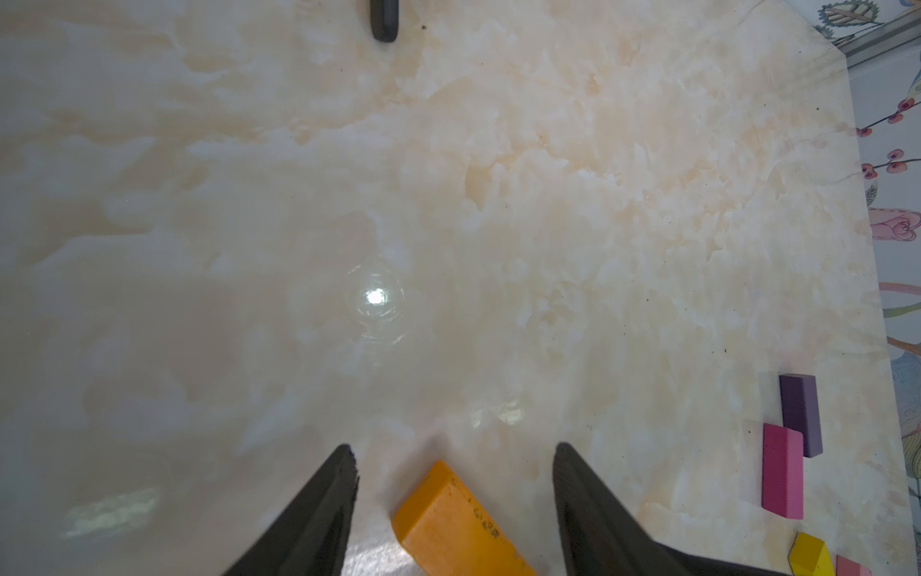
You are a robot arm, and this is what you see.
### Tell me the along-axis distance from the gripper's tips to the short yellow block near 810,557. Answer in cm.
about 7.5 centimetres

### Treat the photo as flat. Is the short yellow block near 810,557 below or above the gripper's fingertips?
below

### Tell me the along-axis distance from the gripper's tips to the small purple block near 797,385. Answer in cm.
about 14.3 centimetres

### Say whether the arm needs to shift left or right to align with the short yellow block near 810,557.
right

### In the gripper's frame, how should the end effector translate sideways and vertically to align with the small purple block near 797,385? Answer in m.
right 0.289 metres and down 0.108 metres

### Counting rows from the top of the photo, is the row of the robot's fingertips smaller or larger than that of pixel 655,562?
smaller

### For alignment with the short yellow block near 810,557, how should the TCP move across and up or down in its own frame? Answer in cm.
right 28.6 centimetres and down 21.5 centimetres

